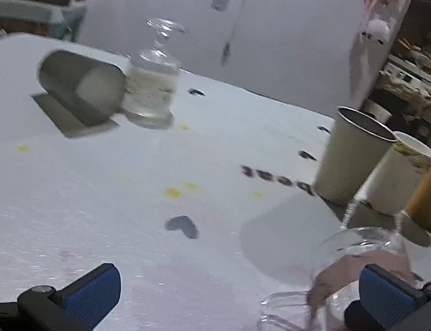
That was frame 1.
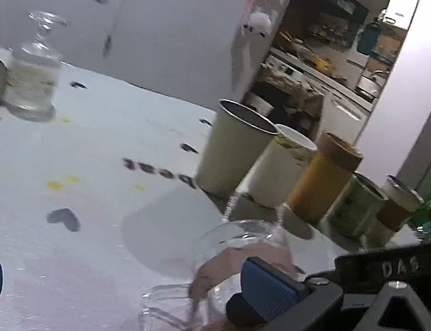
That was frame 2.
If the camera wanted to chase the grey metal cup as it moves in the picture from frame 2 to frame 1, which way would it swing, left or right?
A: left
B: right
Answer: B
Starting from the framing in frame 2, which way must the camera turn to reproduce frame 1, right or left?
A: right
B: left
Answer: B
